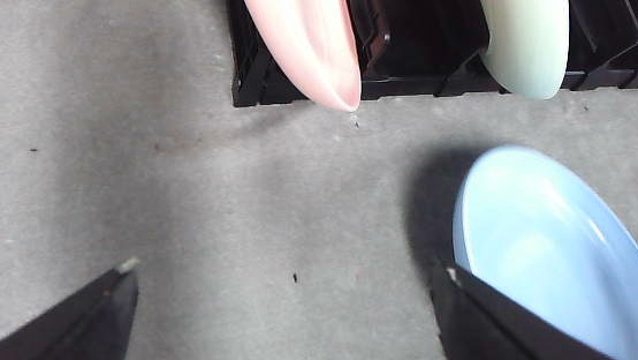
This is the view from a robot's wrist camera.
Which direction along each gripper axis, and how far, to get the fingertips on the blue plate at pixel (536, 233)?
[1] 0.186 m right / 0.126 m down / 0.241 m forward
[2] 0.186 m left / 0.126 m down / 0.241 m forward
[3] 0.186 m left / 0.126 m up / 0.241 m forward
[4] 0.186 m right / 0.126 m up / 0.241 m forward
1
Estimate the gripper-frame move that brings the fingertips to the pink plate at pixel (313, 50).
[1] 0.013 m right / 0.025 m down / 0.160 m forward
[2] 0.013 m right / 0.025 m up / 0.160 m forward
2
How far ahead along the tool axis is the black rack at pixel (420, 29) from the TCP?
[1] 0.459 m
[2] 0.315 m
2
